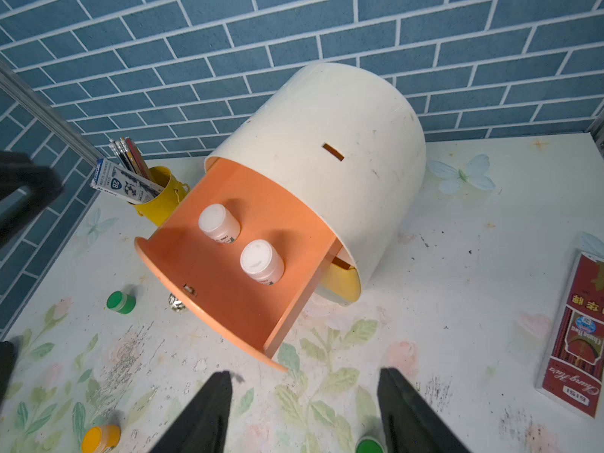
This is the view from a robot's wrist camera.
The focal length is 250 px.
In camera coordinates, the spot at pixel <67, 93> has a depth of 60.3 cm.
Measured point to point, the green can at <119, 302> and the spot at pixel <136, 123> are 42.9 cm apart.
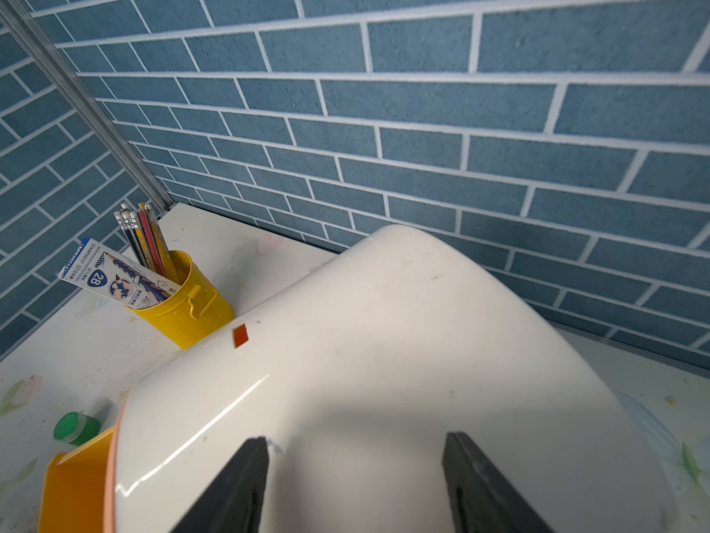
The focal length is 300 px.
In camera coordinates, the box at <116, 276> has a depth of 33.8 cm.
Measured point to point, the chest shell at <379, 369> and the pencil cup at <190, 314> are 35.1 cm apart.
